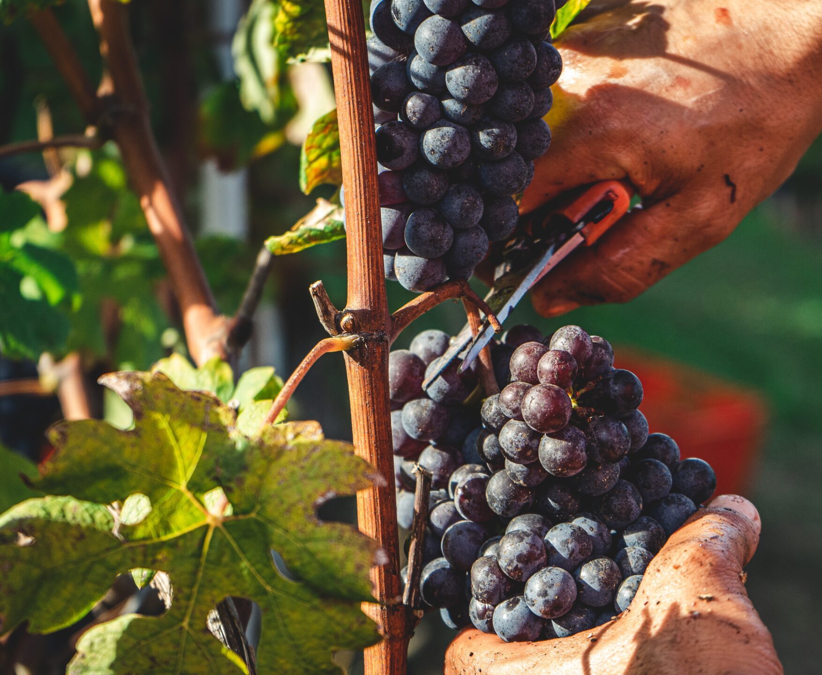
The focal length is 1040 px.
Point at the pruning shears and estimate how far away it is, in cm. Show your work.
Pixel: (541, 256)
Edge pixels: (422, 386), (613, 180)
Size in pixels = sqrt((613 - 422)**2 + (386 - 180)**2) = 281 px
True size ~ 10.4 cm
Distance from the camera = focal length * true size / size in pixels = 1040 * 10.4 / 281 = 38.5 cm
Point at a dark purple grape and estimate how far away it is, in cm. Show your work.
Pixel: (563, 452)
Edge pixels: (547, 471), (581, 431)
Size in pixels = sqrt((581 - 547)**2 + (471 - 431)**2) = 52 px
True size ~ 1.6 cm
Distance from the camera = focal length * true size / size in pixels = 1040 * 1.6 / 52 = 32.0 cm
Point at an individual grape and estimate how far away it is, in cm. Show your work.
Pixel: (615, 393)
Edge pixels: (580, 403), (641, 386)
Size in pixels = sqrt((641 - 580)**2 + (403 - 386)**2) = 63 px
True size ~ 2.0 cm
Distance from the camera = focal length * true size / size in pixels = 1040 * 2.0 / 63 = 33.0 cm
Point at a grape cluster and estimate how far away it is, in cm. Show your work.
Pixel: (538, 483)
Edge pixels: (441, 333), (599, 624)
Size in pixels = sqrt((599 - 441)**2 + (624 - 333)**2) = 331 px
True size ~ 10.7 cm
Distance from the camera = focal length * true size / size in pixels = 1040 * 10.7 / 331 = 33.6 cm
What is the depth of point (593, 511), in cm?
34.4
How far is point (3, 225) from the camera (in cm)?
48.8
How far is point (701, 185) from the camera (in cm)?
40.9
